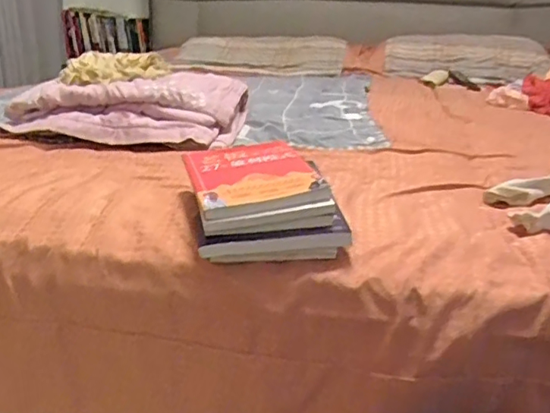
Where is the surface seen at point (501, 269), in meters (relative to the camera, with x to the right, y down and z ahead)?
(0.245, 0.068, 0.602)

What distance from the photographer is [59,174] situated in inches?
35.50

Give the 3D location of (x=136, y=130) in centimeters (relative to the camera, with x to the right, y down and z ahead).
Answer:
(-26.7, -14.7, 105.8)

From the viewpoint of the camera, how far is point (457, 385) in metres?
0.591

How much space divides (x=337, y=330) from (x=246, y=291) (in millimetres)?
109

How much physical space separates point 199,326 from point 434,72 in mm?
1745

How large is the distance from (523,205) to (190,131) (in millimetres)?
603

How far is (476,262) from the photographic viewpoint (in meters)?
0.614

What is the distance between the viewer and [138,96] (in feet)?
3.547

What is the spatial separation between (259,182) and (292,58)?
2.313 m

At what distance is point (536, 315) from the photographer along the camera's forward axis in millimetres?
564

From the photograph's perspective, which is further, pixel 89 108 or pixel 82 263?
pixel 89 108

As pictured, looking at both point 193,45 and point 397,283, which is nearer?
point 397,283

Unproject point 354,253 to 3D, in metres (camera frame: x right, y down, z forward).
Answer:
(0.090, 0.054, 0.628)

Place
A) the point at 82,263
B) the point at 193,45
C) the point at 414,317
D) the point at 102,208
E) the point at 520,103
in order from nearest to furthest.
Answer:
the point at 414,317
the point at 82,263
the point at 102,208
the point at 520,103
the point at 193,45

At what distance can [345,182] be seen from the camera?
2.777ft

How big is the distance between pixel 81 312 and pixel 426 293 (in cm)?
40.9

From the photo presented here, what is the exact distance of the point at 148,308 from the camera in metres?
0.650

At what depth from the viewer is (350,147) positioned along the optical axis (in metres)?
1.054

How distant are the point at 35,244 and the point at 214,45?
2.100m

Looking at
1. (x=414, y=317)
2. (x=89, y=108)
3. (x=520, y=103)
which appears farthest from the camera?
(x=520, y=103)

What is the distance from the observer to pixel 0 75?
2.601m
